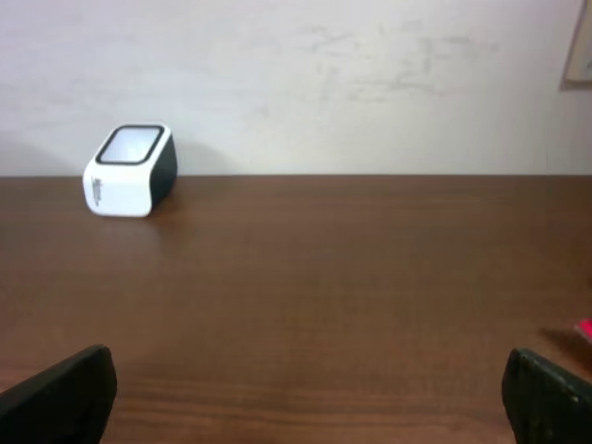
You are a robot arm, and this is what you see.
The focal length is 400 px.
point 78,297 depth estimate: 15.2 inches
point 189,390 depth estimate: 11.4 inches
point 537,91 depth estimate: 22.2 inches
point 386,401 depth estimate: 10.8 inches
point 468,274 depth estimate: 15.6 inches
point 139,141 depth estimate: 21.5 inches
